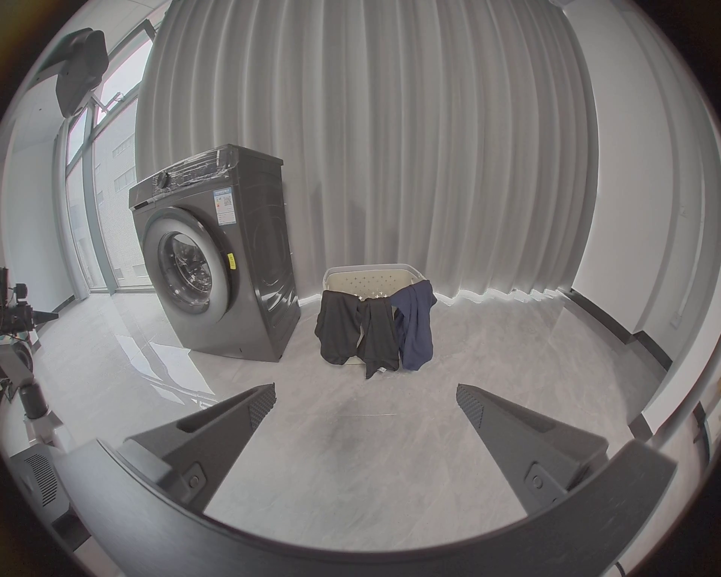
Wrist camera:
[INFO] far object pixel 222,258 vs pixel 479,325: pixel 479,325
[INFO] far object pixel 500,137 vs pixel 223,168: pixel 500,137
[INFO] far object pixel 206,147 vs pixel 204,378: pixel 206,147
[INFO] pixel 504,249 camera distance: 1133mm
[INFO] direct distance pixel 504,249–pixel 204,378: 1849mm
